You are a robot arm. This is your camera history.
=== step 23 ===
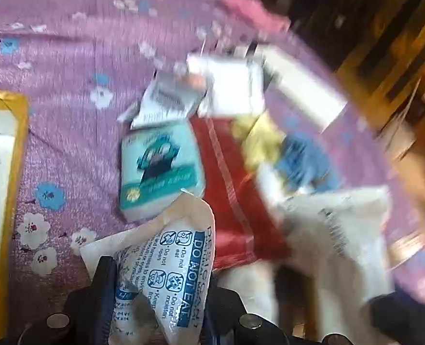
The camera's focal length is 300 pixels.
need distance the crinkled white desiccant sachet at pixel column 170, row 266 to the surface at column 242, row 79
24cm
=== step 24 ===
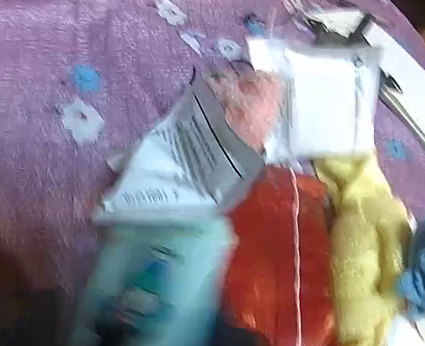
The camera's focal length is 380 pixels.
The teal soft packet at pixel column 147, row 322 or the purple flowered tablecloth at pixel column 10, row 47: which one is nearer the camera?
the teal soft packet
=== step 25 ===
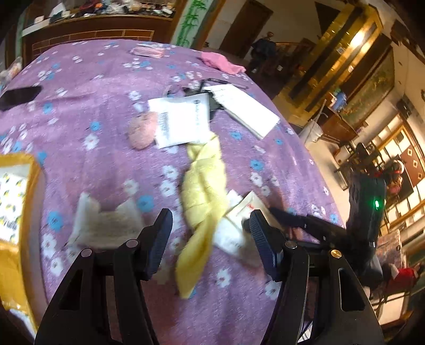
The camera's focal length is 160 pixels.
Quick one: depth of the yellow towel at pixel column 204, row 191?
17cm
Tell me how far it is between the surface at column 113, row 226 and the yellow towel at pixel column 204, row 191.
10cm
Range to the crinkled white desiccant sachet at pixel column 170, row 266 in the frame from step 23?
10cm
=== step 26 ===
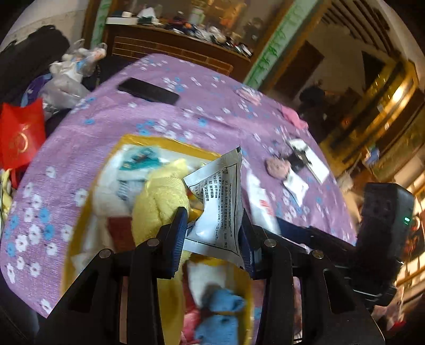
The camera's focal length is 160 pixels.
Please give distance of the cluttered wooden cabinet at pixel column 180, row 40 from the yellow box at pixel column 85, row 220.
122cm
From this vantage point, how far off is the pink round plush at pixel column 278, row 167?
35cm
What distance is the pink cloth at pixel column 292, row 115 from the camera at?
68cm
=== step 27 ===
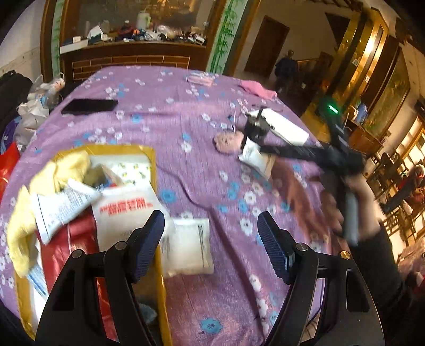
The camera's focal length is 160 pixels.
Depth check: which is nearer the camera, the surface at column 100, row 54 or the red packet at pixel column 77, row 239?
the red packet at pixel column 77, row 239
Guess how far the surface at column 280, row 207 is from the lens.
27cm
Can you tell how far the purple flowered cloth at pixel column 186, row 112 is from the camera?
37cm
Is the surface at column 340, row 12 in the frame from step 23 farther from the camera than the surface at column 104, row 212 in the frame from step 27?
yes
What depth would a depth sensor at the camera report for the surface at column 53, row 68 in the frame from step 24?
19cm
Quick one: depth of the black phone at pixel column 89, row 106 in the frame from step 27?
31cm
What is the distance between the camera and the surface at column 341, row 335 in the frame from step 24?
15cm
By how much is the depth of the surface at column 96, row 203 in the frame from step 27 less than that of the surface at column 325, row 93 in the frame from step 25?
139cm
